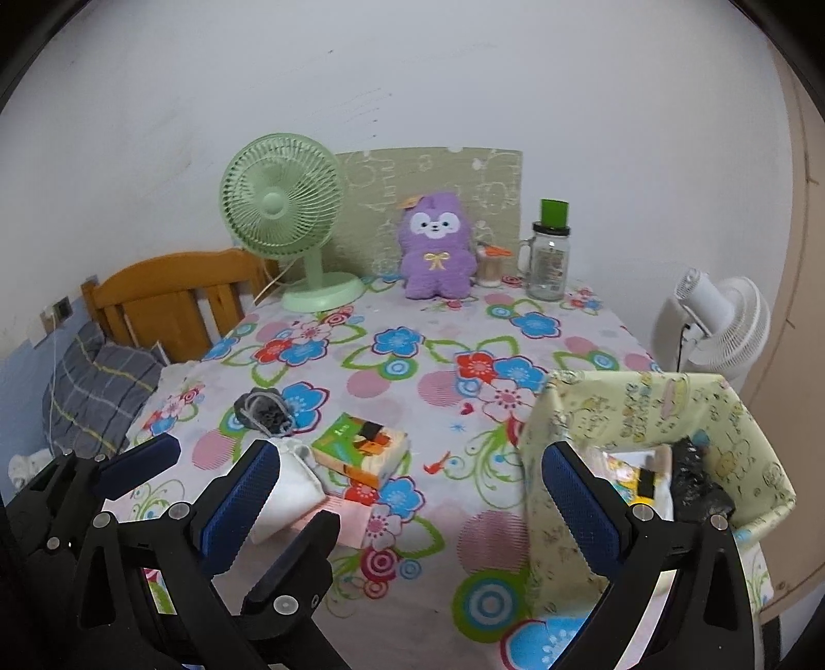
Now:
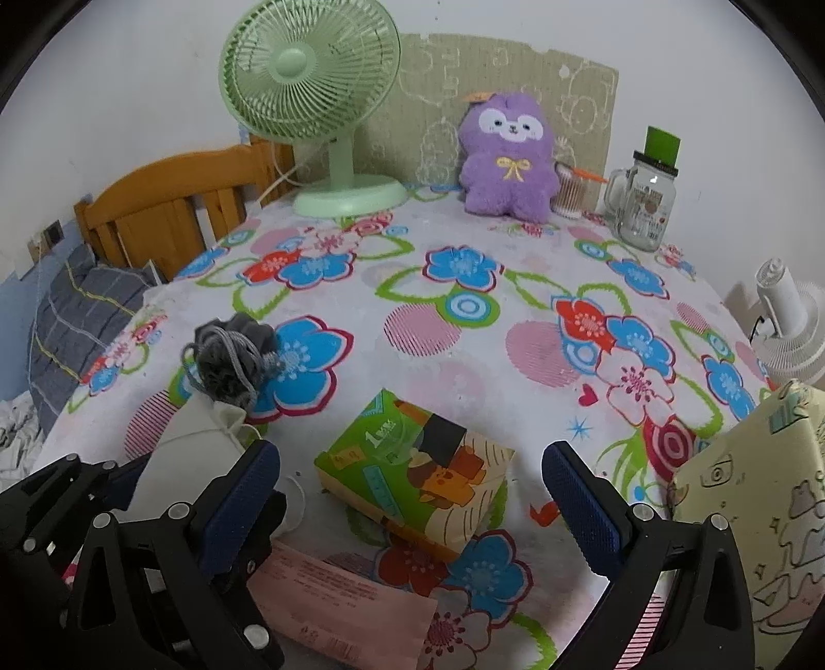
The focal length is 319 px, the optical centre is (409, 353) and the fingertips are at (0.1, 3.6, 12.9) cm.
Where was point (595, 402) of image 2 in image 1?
[472, 412]
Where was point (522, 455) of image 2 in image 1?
[420, 441]
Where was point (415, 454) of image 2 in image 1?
[358, 437]
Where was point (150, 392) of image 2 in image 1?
[205, 431]
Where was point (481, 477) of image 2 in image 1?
[388, 444]
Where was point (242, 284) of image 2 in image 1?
[256, 363]
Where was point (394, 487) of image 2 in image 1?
[346, 449]
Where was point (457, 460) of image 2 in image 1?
[377, 438]
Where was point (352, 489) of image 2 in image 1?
[328, 454]
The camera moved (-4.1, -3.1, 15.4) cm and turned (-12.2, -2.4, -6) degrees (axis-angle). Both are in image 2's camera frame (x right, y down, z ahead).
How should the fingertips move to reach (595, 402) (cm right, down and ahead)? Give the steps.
In image 1: (472, 412)
Lens distortion: too large to triangulate
Estimated depth: about 17.3 cm
Right of the camera: about 11.6 cm
Down from the camera: about 3.1 cm
Offset = (right, down, depth) - fingertips = (11.6, 3.1, 17.3) - (0.1, 3.6, 12.9) = (11.5, -0.5, 4.4) cm
Would the fingertips close on that exact spot? no
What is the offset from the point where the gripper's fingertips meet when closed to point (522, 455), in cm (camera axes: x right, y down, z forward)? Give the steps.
In image 1: (420, 441)
Lens distortion: too large to triangulate
Estimated depth: about 15.1 cm
Right of the camera: about 5.8 cm
Down from the camera: about 5.3 cm
Offset = (right, down, depth) - fingertips = (5.8, 5.3, 15.1) - (0.1, 3.6, 12.9) = (5.7, 1.7, 2.2) cm
Would the fingertips close on that exact spot? no
